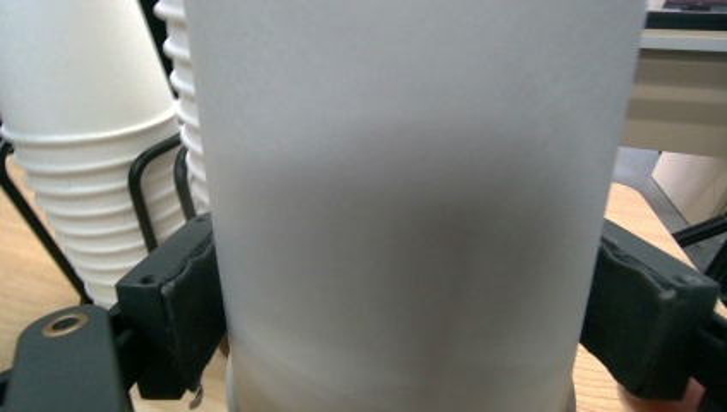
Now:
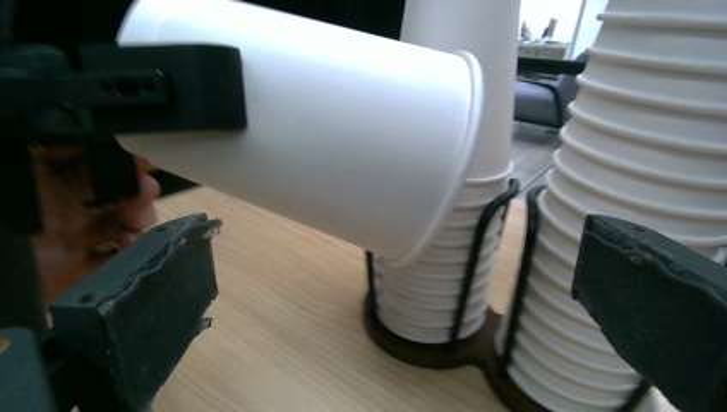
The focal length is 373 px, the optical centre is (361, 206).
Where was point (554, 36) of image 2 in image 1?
out of view
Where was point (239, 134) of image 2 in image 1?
out of view
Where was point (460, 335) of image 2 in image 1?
hidden
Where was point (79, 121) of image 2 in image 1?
moved
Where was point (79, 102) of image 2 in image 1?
moved
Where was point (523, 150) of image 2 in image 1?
hidden
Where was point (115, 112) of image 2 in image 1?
moved
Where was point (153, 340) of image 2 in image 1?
on the gripper
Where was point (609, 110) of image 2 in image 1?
[173, 35]
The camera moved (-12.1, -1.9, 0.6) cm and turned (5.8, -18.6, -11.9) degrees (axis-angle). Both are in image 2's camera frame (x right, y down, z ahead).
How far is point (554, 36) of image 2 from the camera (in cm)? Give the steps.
Match in image 1: out of view, so can't triangulate
Depth by eye ~ 443.5 cm
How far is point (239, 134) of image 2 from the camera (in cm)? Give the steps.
Match in image 1: out of view, so can't triangulate
Depth by eye ~ 9.9 cm
